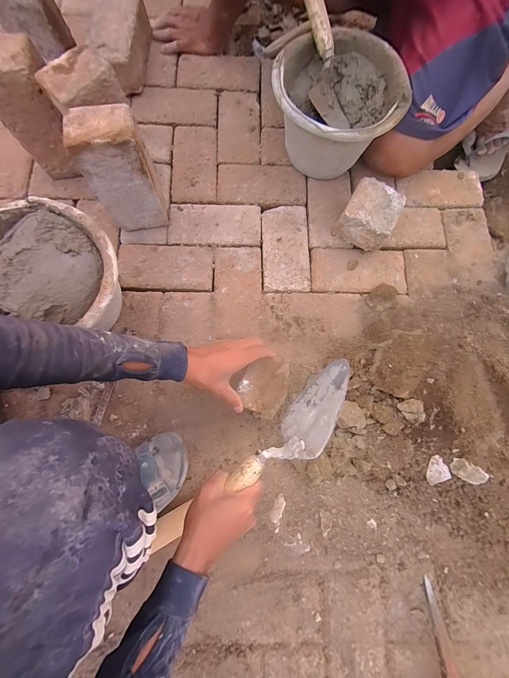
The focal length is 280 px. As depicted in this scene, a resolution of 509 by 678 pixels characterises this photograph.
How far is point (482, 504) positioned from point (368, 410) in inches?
9.51

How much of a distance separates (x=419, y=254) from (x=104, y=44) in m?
0.855

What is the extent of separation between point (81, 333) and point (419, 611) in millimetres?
714

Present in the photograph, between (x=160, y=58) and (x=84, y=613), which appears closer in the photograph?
(x=84, y=613)

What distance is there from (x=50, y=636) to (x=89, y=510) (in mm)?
73

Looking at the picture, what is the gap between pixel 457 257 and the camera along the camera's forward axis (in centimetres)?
63.9

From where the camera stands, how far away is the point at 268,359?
1.540ft

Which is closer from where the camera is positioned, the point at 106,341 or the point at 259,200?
the point at 106,341

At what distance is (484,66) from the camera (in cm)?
52.7

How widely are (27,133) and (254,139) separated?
0.470 m

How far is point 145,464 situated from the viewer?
483 mm

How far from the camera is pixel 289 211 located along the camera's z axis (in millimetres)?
649

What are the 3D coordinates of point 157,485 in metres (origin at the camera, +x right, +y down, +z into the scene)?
(-0.164, 0.248, 0.473)

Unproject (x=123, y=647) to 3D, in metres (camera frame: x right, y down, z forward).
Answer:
(-0.127, 0.300, 0.273)

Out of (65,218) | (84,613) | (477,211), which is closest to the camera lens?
(84,613)

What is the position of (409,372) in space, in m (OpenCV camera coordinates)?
(0.286, 0.062, 0.518)

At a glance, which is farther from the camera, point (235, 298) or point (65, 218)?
point (235, 298)

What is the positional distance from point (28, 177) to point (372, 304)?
0.837 meters

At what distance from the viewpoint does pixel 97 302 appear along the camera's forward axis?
0.428m

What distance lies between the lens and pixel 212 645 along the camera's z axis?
18.84 inches

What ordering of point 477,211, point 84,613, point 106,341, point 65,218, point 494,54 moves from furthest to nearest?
point 477,211
point 494,54
point 65,218
point 106,341
point 84,613

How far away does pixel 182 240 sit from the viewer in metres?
0.629

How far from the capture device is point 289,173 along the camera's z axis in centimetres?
66.4
